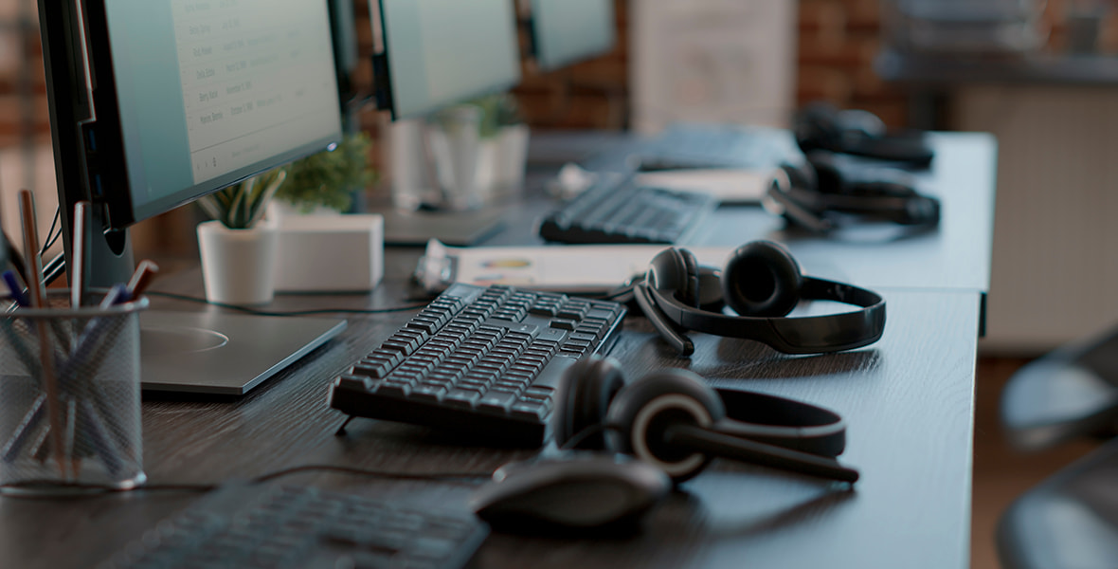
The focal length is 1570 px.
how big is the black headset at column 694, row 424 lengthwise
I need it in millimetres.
183 mm
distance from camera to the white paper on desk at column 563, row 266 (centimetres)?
150 cm
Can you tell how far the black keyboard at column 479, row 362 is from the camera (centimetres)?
112 cm
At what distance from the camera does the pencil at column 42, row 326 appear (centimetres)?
97 cm
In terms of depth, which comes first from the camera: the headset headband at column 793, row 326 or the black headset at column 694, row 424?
The black headset
